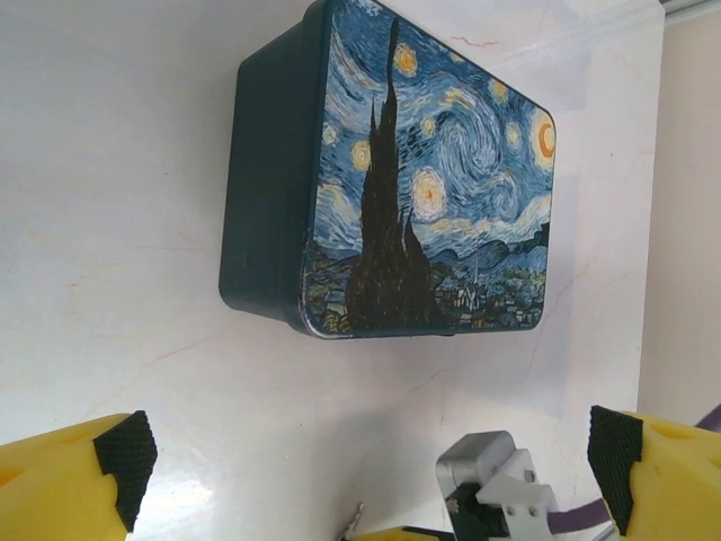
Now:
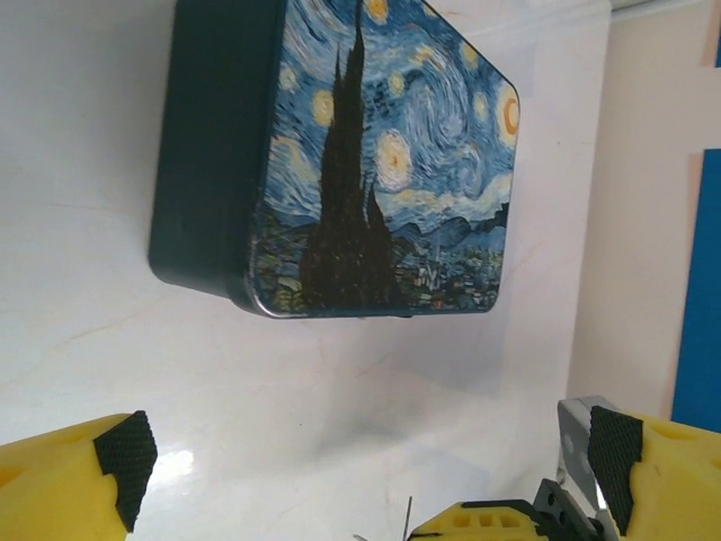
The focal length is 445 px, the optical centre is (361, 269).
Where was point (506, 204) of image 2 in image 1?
[546, 224]
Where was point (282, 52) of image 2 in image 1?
[324, 114]
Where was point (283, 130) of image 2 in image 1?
[327, 178]
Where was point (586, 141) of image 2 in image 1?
[644, 149]
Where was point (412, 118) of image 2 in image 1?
[445, 155]
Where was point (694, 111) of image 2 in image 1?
out of view
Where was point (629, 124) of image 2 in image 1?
[693, 128]
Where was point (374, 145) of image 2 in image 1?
[409, 183]
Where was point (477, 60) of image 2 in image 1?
[507, 93]
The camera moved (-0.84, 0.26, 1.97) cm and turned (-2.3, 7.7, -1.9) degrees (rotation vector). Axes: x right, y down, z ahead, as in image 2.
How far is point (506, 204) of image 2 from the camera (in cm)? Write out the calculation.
Match in image 1: (546, 224)
Lens distortion: small
Corrected for the turn = (546, 224) rotated by (2.3, -7.7, 1.9) degrees = (481, 213)
Shift in x = 481 - 506 = -25 px
Pixels from centre = 481 - 361 = 120 px
Depth = (focal length * move right - pixels from centre * move ahead) / shift = (445 * (-0.84) - 120 * 1.97) / (-25) = (-373.8 - 236.4) / (-25) = -610.2 / (-25) = 24.4 cm
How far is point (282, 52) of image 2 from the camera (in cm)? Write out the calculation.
Match in image 1: (324, 114)
Lens distortion: small
Corrected for the turn = (324, 114) rotated by (2.3, -7.7, 1.9) degrees = (267, 88)
Shift in y = 88 - 52 = 36 px
Pixels from centre = 88 - 269 = -181 px
Depth = (focal length * move down - pixels from centre * move ahead) / shift = (445 * 0.26 - (-181) * 1.97) / 36 = (115.7 - (-356.57)) / 36 = 472.27 / 36 = 13.1 cm
